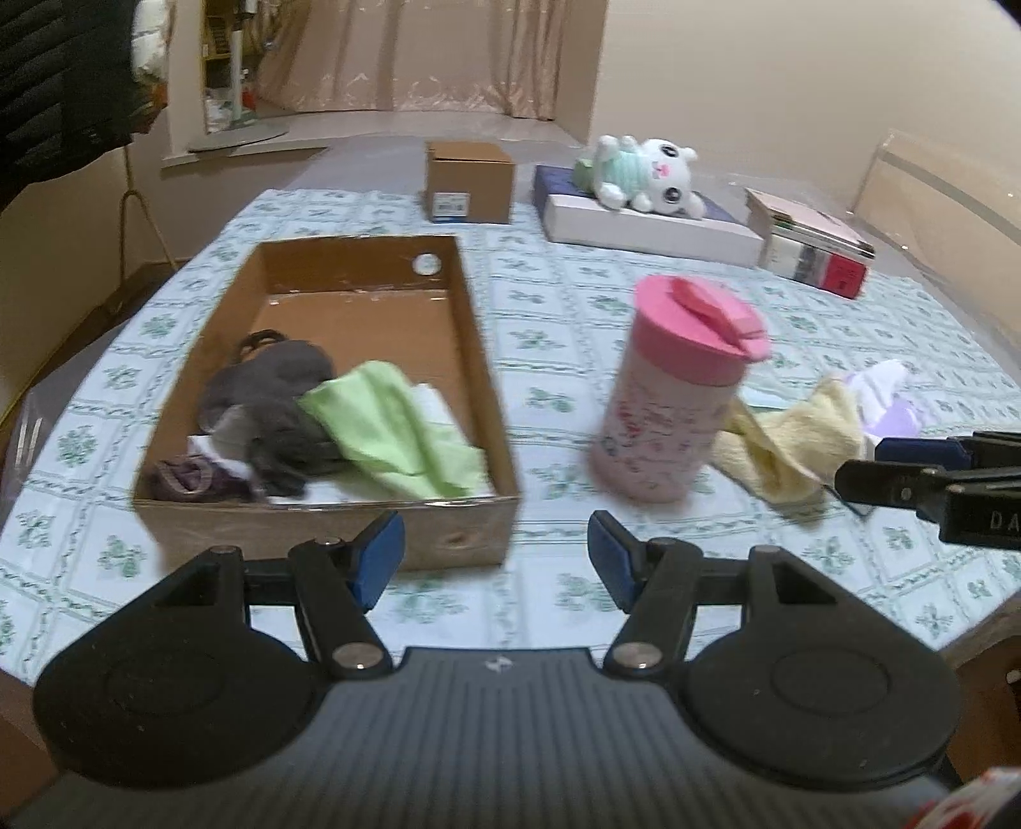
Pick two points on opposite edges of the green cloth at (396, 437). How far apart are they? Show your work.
Physical span ≈ 4.9 cm
Endpoints: (364, 471), (422, 412)
Apparent span = sqrt((422 - 364)^2 + (471 - 412)^2) = 83 px
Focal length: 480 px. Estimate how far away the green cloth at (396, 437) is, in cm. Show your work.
Depth = focal length * physical span / apparent span = 480 * 4.9 / 83 = 28.3 cm
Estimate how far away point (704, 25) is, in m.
1.066
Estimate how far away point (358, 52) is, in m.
1.655
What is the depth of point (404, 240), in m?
0.466
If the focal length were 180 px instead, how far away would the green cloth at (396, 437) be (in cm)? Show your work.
Depth = focal length * physical span / apparent span = 180 * 4.9 / 83 = 10.6 cm
